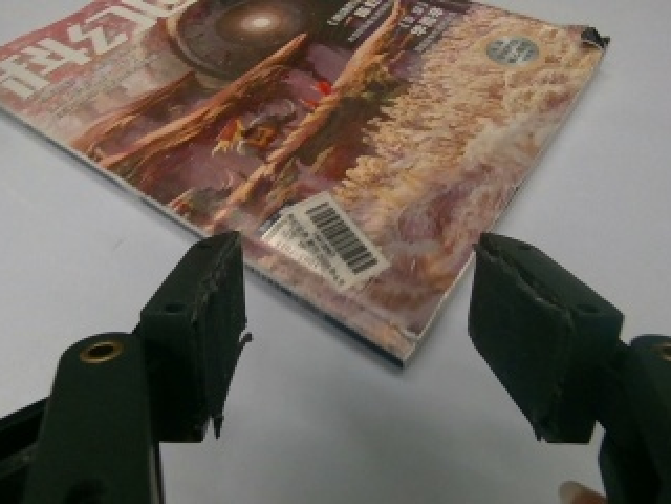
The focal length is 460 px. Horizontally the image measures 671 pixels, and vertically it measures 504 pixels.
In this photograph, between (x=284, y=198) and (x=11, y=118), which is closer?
(x=284, y=198)

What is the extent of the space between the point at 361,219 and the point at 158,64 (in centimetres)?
13.8

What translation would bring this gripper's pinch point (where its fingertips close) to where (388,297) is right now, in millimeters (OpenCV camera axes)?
(11, 7, 26)

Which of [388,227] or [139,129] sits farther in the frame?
[139,129]

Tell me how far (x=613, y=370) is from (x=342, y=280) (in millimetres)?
83

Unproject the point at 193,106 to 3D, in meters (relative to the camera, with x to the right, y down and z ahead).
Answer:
(-0.062, -0.064, 0.198)

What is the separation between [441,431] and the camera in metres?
0.122

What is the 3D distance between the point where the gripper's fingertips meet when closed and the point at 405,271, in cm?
3.6

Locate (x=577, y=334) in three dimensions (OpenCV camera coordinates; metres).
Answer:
(0.037, 0.013, 0.070)

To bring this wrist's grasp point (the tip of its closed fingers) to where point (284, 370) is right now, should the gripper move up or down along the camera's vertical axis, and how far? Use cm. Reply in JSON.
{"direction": "down", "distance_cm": 2.8}

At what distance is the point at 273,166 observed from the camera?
0.570 ft

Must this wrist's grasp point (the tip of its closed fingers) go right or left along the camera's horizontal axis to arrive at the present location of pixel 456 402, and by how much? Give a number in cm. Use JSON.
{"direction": "right", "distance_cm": 2.8}

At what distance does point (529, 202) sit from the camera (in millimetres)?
172

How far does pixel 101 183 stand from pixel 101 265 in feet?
0.137

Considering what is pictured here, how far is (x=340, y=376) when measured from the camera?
131mm

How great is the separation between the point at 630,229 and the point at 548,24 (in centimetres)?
12.4

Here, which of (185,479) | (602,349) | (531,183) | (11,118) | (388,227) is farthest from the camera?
(11,118)

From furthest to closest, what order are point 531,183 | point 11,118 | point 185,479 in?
point 11,118, point 531,183, point 185,479

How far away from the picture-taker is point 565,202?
0.172 m

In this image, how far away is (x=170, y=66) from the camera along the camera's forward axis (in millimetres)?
217

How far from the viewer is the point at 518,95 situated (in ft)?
0.653

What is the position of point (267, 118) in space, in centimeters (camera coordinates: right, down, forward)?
(-2.9, -5.6, 19.2)

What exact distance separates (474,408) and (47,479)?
0.349 ft

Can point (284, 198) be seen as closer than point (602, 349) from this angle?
No

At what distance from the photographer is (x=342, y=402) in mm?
127

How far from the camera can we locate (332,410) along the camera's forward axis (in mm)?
125
